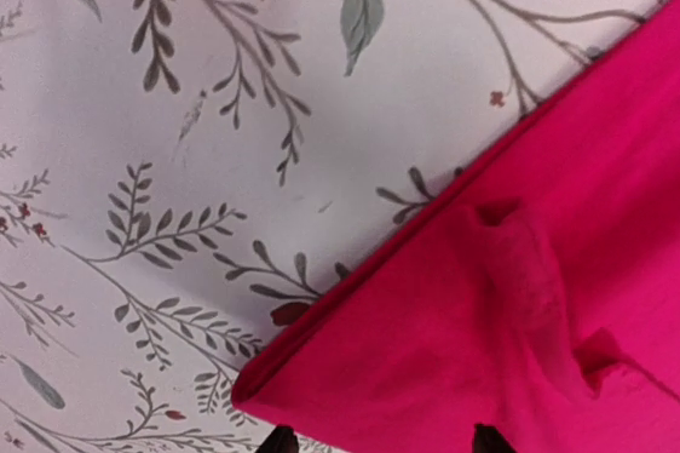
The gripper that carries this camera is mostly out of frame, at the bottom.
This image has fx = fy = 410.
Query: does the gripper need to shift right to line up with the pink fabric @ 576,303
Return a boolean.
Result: True
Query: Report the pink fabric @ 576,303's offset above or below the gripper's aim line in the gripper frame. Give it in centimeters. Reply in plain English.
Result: The up/down move of the end effector in its own frame that lines it up with the pink fabric @ 576,303 is 2.1 cm up.
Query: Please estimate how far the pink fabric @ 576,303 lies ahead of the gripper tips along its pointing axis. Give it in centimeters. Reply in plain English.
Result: Depth-wise, along the approach, the pink fabric @ 576,303 lies in front of the fingers by 3.0 cm.
